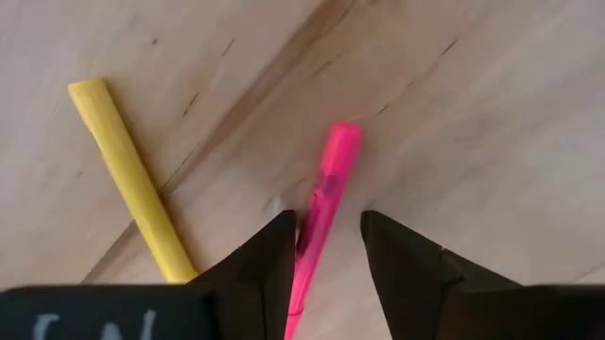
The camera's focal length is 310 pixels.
Please tell me the depth of the pink marker near <333, 170> as seen from the camera. Give it in centimeters.

9.4 cm

Move the end effector until it points at the yellow marker near <128, 175> — how far in each direction, sideways and vertical, in centimeters?

6.4 cm to the left, 2.3 cm up

Vertical offset of the pink marker near <333, 170> w.r.t. gripper axis, end-effector frame. Give it in centimeters.

2.4 cm up

